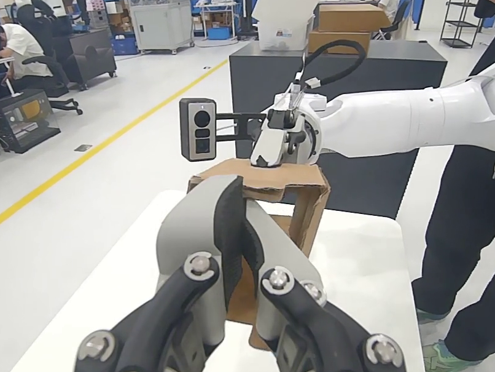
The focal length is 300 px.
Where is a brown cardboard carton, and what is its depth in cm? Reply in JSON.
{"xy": [337, 17], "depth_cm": 97.4}
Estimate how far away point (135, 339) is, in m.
0.070
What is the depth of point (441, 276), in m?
0.989
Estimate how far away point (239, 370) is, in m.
0.421
